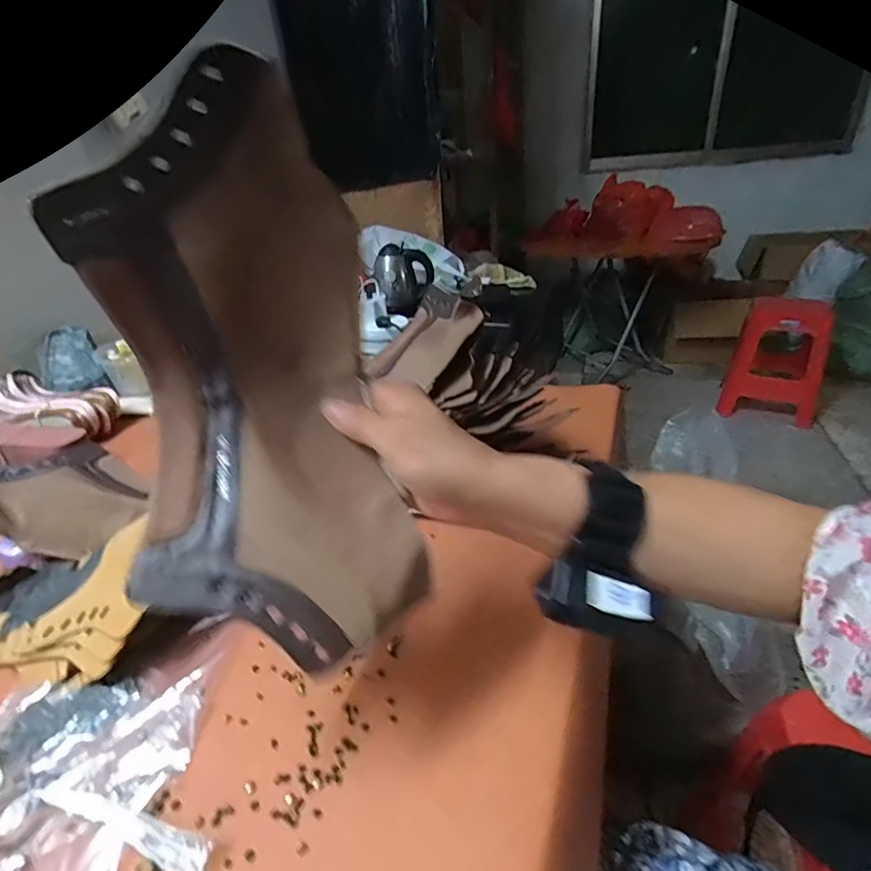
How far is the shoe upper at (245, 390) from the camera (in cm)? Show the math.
Endpoints: (184, 72), (337, 662)
Physical span ≈ 33.0 cm
Span in pixels = √((337 - 184)² + (662 - 72)²) = 610 px
Focal length ≈ 480 px
Depth = focal length · physical span / span in pixels = 480 · 33.0 / 610 = 26.0 cm
